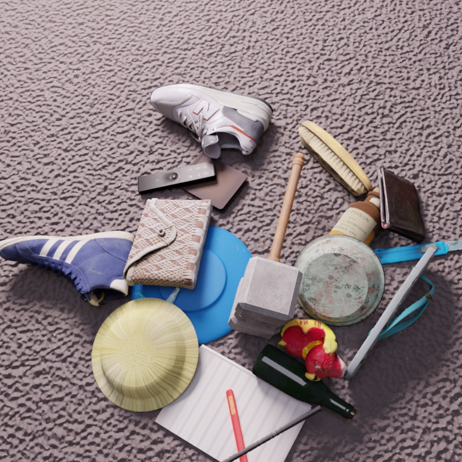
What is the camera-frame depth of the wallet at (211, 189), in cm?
112.0
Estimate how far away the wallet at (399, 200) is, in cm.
104.5
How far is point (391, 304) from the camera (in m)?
0.929
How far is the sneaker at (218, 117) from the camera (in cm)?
112.7
